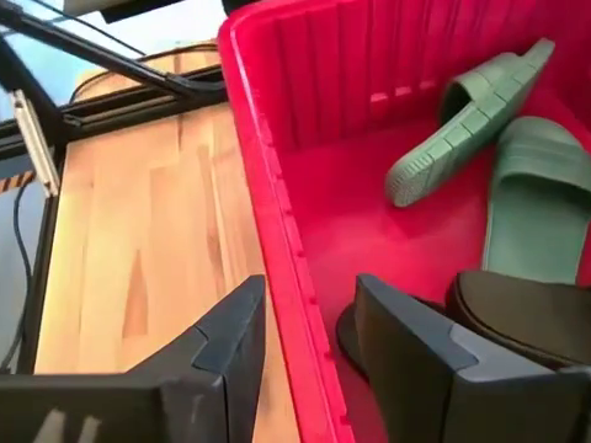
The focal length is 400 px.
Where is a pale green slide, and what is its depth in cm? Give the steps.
Pixel: (486, 92)
Endpoints: (392, 201), (519, 57)
Span in the image = √((519 - 392)² + (201 - 57)²) = 192 px
Actual span ≈ 21.0 cm
Distance from the camera = focal length · actual span / span in the image = 400 · 21.0 / 192 = 43.8 cm
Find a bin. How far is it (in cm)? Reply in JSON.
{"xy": [341, 65], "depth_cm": 45.0}
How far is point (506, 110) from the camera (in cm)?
44.0
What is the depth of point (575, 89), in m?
0.494
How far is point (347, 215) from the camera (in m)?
0.480
